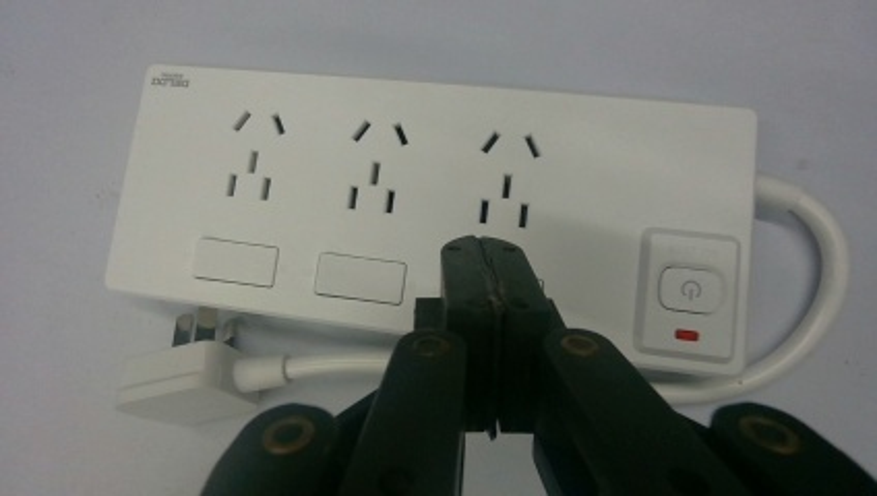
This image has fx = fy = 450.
If the main power button located at 689,292 were picked up and set down at the power strip located at 309,180, which way would it have moved across the image: left or right? -> left
Ignoring left and right, is the main power button located at 689,292 up or down from the power strip located at 309,180 in the picture? -> down
